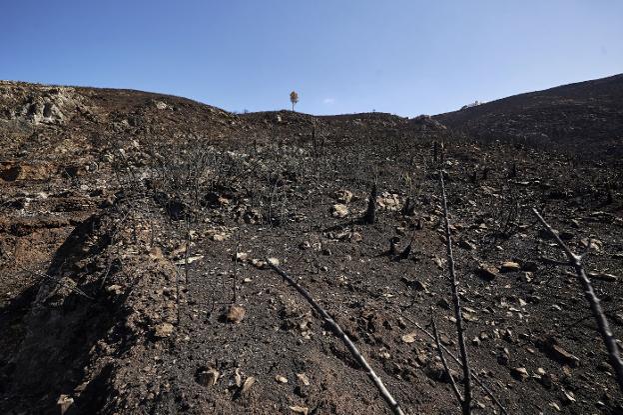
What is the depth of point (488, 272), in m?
5.336
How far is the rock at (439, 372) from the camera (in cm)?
319.3
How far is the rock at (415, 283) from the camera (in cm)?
477.0
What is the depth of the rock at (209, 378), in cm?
257.4
